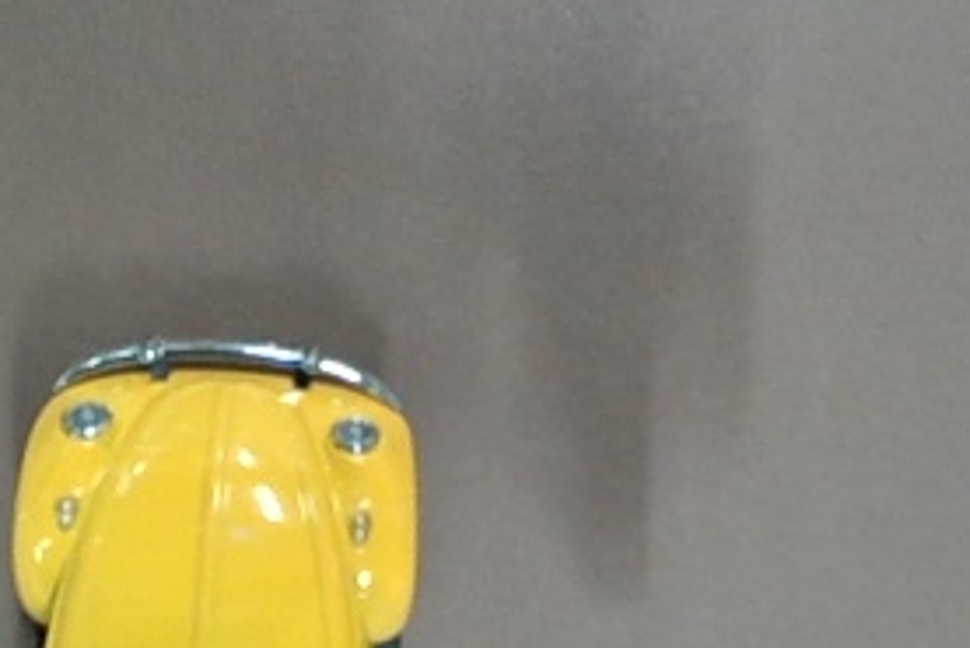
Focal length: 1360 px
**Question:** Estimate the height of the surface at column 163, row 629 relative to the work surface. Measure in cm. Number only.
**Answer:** 2.7

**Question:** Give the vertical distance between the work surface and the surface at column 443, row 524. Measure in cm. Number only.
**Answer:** 0.0

